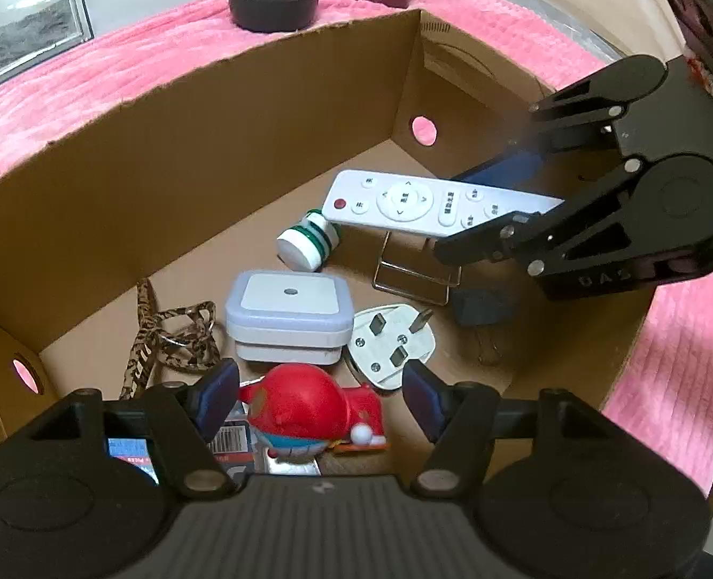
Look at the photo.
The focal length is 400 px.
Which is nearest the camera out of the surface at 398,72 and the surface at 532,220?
The surface at 532,220.
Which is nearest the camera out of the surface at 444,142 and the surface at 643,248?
The surface at 643,248.
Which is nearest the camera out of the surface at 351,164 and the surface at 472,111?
The surface at 472,111.
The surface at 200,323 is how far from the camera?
211 mm.
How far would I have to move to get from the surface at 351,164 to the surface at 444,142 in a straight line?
78 mm.
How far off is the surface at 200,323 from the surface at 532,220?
178 mm.
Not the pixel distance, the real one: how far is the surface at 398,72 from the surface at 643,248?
227 mm.
